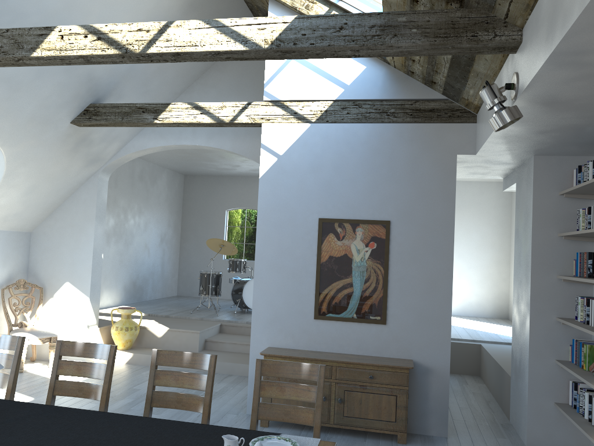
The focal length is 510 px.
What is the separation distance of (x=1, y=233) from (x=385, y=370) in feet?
17.7

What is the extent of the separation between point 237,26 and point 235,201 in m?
8.85

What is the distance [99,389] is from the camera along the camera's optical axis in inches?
141

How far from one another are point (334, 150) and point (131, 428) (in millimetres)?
3473

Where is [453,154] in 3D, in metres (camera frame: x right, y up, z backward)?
(1.56, 0.69, -5.15)

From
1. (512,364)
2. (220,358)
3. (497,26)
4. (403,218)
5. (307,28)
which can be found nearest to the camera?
(497,26)

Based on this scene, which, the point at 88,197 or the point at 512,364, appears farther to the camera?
the point at 88,197

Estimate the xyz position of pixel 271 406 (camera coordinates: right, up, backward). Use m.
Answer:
(-0.17, -1.19, -3.34)

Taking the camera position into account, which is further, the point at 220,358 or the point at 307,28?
the point at 220,358

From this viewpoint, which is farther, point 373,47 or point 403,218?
point 403,218

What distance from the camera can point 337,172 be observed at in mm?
5367

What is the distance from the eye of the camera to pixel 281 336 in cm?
538

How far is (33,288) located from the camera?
7.26 metres

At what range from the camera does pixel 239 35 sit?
3576 millimetres

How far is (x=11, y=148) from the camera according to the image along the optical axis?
18.9 ft

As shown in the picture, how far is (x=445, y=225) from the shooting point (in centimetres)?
512

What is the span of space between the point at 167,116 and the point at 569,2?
175 inches

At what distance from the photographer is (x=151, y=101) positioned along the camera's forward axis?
268 inches

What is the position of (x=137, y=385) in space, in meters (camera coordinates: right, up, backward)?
(-1.94, -1.98, -6.25)

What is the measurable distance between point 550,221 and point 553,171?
1.60 ft

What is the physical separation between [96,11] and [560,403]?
5756 millimetres

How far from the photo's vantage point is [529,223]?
5.07 metres

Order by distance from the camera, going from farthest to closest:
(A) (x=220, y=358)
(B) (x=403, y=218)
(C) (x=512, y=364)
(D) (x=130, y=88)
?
(A) (x=220, y=358)
(D) (x=130, y=88)
(C) (x=512, y=364)
(B) (x=403, y=218)
